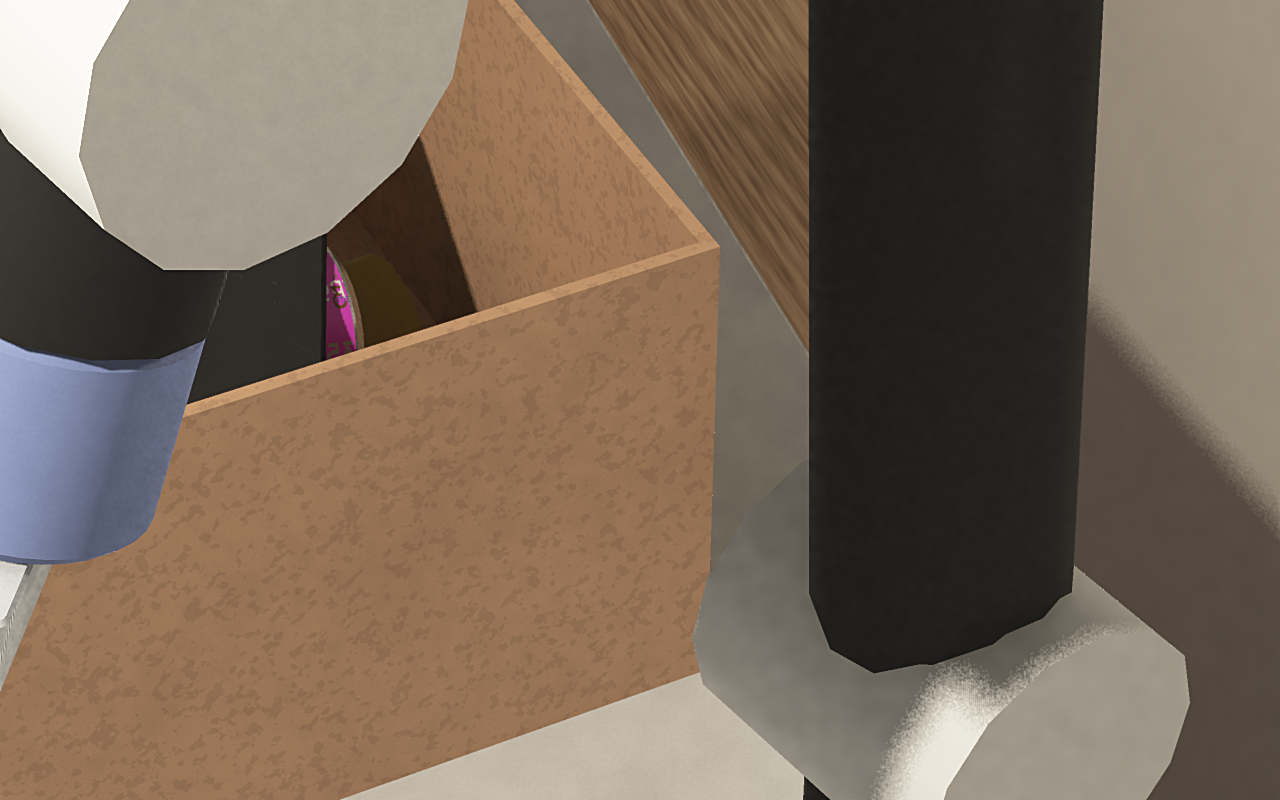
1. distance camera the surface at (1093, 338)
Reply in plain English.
About 201 centimetres from the camera.
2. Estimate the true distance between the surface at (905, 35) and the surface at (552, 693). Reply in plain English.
I'd say 47 centimetres.
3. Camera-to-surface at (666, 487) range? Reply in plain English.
Close to 140 centimetres.
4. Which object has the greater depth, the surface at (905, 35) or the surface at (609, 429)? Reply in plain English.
My answer is the surface at (609, 429).
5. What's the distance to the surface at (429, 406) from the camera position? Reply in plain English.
The depth is 133 centimetres.
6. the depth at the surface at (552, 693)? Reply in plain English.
Looks like 143 centimetres.
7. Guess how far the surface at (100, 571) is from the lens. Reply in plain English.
It's about 131 centimetres away.
